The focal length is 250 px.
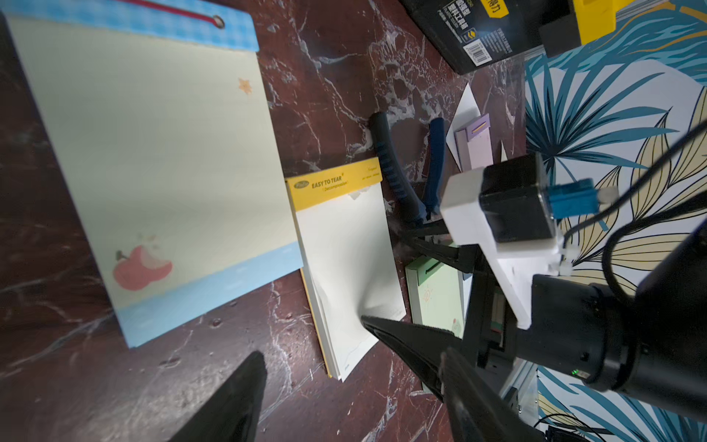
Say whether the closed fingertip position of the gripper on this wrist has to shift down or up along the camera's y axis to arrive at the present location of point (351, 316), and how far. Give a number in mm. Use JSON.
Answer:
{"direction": "down", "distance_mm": 22}

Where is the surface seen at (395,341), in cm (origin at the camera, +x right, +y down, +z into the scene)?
(3.4, 8.7, 19.1)

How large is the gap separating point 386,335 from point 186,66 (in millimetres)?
201

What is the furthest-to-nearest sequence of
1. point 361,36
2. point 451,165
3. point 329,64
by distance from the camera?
point 451,165 → point 361,36 → point 329,64

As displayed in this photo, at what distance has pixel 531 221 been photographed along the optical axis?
11.4cm

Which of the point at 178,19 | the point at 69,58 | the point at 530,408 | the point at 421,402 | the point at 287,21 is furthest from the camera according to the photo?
the point at 530,408

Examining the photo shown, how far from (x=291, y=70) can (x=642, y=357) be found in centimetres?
26.9

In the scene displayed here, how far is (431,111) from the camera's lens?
30.8cm

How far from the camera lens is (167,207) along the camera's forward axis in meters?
0.116

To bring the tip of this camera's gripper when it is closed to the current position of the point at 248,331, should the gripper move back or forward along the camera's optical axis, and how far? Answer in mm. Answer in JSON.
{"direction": "forward", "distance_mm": 61}

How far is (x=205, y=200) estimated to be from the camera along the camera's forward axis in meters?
0.126

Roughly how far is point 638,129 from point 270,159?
2.539 feet

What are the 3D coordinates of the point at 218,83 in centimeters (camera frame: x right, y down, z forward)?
(-7.0, -6.7, 12.9)

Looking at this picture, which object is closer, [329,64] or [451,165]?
[329,64]

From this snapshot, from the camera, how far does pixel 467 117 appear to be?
378 mm

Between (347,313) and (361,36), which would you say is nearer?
(347,313)

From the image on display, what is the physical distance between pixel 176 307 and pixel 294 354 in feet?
0.290

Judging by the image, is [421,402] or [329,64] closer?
[329,64]

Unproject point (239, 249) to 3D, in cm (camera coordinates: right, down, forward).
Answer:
(-6.3, 1.5, 13.8)

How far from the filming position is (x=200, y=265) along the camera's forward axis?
125 millimetres

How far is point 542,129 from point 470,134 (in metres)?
0.467

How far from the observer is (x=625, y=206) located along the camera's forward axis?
1.769 ft

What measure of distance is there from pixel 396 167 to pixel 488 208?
12.2 centimetres

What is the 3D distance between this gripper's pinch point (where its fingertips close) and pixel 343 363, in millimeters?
110

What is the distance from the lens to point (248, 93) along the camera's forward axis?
140 mm

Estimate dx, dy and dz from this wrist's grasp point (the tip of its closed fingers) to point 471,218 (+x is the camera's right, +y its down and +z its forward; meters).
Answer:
(0.059, -0.051, 0.029)

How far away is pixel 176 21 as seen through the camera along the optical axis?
0.116 meters
